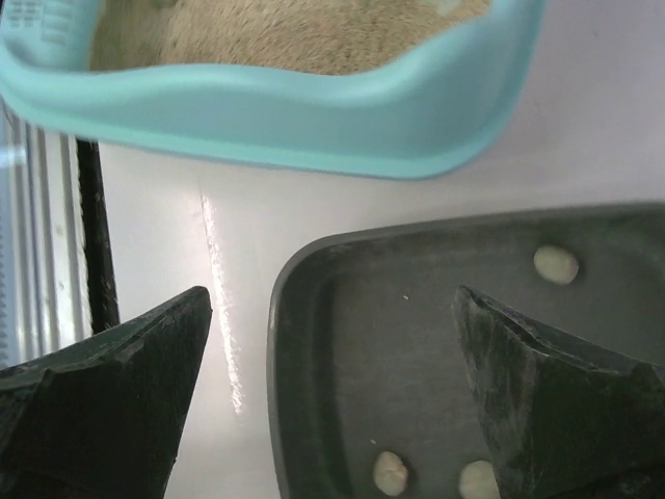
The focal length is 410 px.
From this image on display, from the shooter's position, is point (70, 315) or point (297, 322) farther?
point (70, 315)

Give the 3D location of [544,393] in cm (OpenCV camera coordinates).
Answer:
(4.5, 3.1, 8.8)

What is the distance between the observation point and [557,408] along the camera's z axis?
8.3 cm

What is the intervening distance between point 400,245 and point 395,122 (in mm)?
125

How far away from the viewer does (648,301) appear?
333 mm

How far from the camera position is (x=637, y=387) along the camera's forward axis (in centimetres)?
6.1

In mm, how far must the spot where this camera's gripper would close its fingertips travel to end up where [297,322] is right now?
216

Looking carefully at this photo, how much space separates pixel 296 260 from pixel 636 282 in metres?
0.284

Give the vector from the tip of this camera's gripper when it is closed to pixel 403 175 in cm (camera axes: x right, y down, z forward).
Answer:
(5.1, -7.0, 14.4)

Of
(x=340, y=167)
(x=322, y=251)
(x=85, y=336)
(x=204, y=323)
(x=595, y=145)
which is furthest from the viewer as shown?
(x=85, y=336)

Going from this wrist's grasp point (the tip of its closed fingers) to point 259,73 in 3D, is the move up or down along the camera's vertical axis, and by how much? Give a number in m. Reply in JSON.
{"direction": "up", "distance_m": 0.126}

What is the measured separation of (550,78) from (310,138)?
0.813ft

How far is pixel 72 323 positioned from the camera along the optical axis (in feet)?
1.397

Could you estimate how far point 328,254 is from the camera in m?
0.343

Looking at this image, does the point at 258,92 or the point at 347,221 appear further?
the point at 347,221

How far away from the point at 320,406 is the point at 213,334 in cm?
12.6

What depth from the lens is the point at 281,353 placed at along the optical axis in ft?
1.083

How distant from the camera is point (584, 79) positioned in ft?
1.208

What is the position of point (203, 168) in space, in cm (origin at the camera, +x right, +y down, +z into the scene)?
(-13.9, -8.4, 42.4)

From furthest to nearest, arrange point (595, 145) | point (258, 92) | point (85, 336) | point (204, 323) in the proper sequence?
point (85, 336) → point (595, 145) → point (258, 92) → point (204, 323)

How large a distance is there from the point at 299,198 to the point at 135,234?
18.2 cm

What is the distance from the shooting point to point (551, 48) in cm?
37.7

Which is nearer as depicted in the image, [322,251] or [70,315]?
[322,251]

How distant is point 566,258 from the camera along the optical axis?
13.10 inches

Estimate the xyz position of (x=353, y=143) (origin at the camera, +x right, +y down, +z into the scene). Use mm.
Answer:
(13, -73, 283)

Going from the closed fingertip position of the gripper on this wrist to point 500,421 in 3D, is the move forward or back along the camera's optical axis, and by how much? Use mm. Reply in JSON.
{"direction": "back", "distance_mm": 38}

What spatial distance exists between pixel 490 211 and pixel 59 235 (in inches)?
17.80
